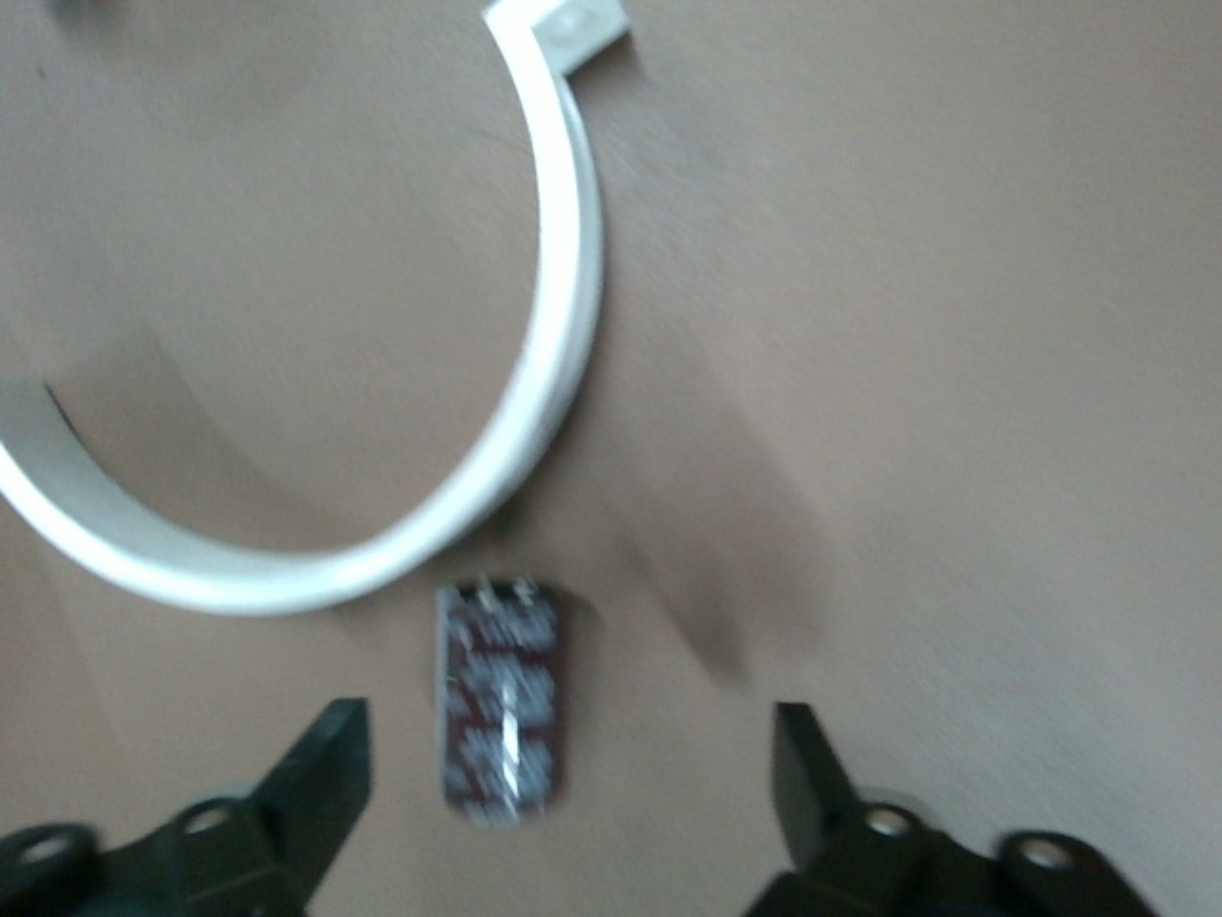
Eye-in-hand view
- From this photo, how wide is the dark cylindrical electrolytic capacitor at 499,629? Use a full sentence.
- The dark cylindrical electrolytic capacitor at 499,629 is approximately 2.6 centimetres in width.
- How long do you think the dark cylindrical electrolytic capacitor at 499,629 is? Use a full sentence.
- The longest visible dimension of the dark cylindrical electrolytic capacitor at 499,629 is 5.2 centimetres.
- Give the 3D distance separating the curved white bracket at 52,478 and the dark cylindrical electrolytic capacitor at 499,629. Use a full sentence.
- The segment joining the curved white bracket at 52,478 and the dark cylindrical electrolytic capacitor at 499,629 has a length of 11.8 centimetres.
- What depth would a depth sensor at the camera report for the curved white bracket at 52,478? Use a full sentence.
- The distance from the camera to the curved white bracket at 52,478 is 17.7 centimetres.
